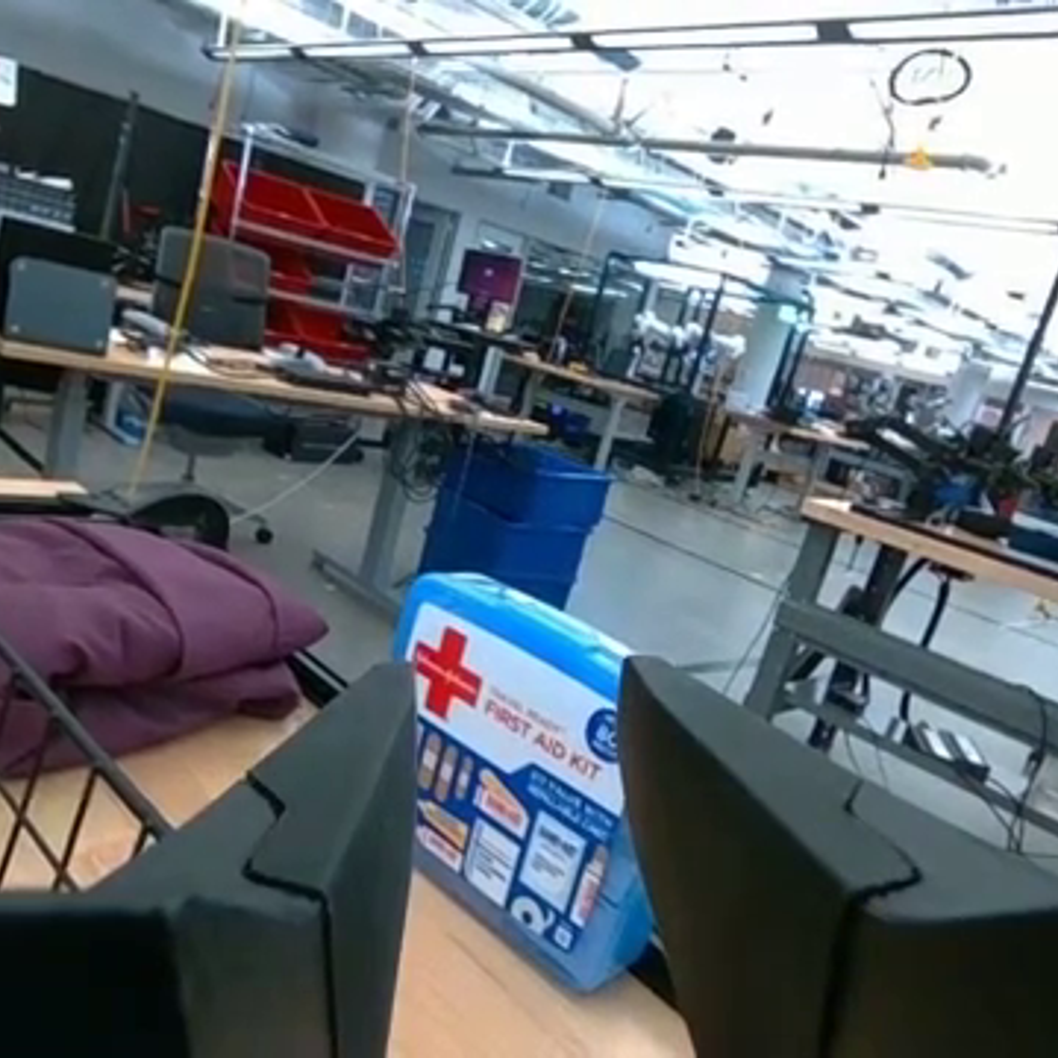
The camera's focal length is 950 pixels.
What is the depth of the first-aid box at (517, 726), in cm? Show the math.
Physical size ≈ 16.1 cm
Endpoints: (505, 586), (539, 963)
Size in the image = √((539 − 505)² + (963 − 586)²) = 379 px
Depth = focal length × physical size ÷ size in the image = 950 × 16.1 ÷ 379 = 40.4 cm
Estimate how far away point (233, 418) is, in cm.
334.4
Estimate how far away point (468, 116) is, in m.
5.281
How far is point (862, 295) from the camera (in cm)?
506.5
